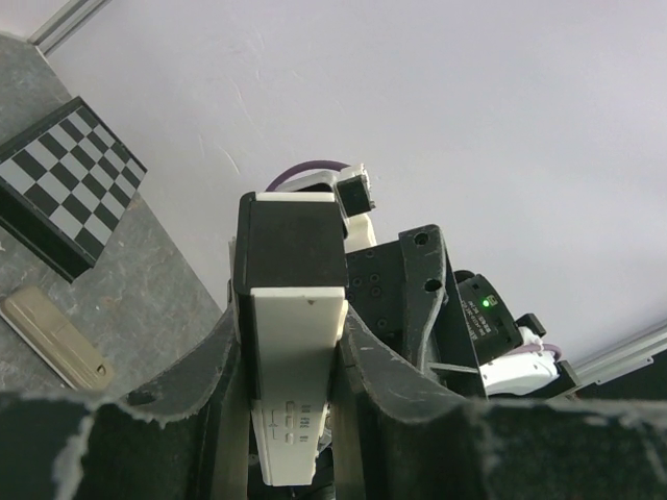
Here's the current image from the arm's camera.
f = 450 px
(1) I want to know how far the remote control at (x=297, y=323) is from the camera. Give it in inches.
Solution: 3.7
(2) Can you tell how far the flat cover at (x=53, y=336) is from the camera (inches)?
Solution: 16.5
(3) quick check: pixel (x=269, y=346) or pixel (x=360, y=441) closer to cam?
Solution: pixel (x=360, y=441)
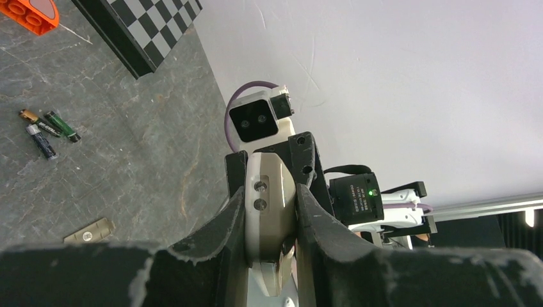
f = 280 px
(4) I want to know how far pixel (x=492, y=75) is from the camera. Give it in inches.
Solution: 25.5
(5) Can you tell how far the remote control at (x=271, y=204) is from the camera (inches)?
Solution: 4.4
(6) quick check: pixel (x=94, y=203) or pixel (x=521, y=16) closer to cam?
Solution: pixel (x=94, y=203)
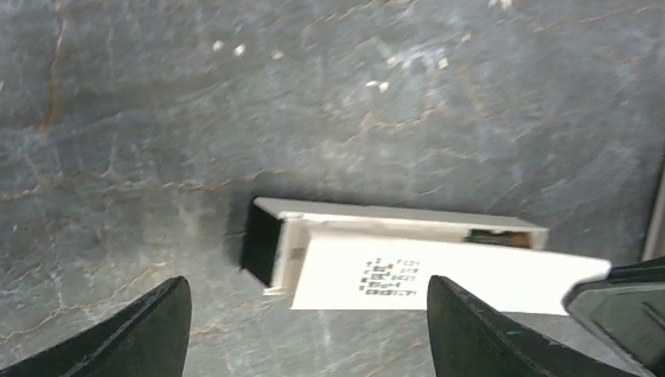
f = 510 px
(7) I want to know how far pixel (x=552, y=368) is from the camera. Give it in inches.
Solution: 3.2
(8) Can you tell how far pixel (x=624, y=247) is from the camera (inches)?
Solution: 13.6
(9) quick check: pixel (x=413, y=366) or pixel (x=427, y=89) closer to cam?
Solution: pixel (x=427, y=89)
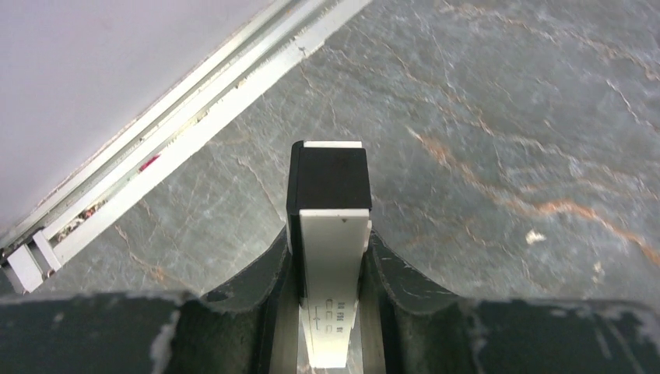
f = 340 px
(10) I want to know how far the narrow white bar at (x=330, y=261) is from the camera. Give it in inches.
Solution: 4.2
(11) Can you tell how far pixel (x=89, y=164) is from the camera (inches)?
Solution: 11.5
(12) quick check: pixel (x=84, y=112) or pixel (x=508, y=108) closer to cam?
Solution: pixel (x=508, y=108)
